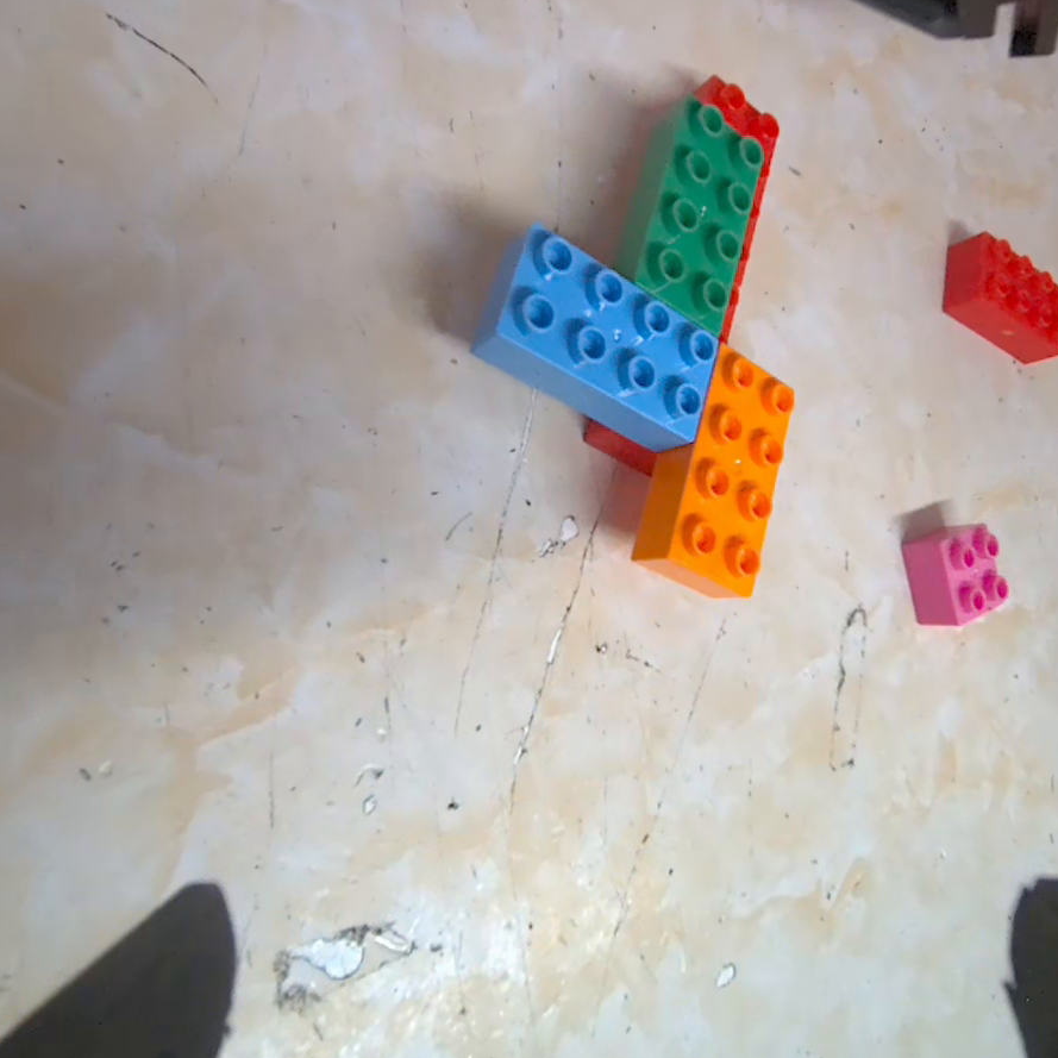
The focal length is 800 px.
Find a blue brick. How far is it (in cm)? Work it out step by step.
Position in the image: (580, 330)
Edges: (494, 282), (703, 398)
Apparent span = √((703 − 494)² + (398 − 282)²) = 239 px
Actual span ≈ 6.4 cm
Depth = focal length × actual span / apparent span = 800 × 6.4 / 239 = 21.4 cm
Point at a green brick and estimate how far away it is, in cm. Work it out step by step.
Position in the image: (699, 176)
Edges: (668, 302), (716, 109)
Apparent span = √((716 − 668)² + (302 − 109)²) = 199 px
Actual span ≈ 6.2 cm
Depth = focal length × actual span / apparent span = 800 × 6.2 / 199 = 24.9 cm
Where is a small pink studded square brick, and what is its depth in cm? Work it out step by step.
Position in the image: (961, 588)
Edges: (910, 586), (996, 567)
Apparent span = √((996 − 910)² + (586 − 567)²) = 88 px
Actual span ≈ 3.6 cm
Depth = focal length × actual span / apparent span = 800 × 3.6 / 88 = 32.7 cm
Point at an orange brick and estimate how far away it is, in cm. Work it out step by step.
Position in the image: (707, 508)
Edges: (688, 585), (747, 358)
Apparent span = √((747 − 688)² + (585 − 358)²) = 235 px
Actual span ≈ 6.5 cm
Depth = focal length × actual span / apparent span = 800 × 6.5 / 235 = 22.1 cm
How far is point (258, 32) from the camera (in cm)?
21.1
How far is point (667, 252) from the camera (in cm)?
23.0
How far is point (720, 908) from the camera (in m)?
0.26
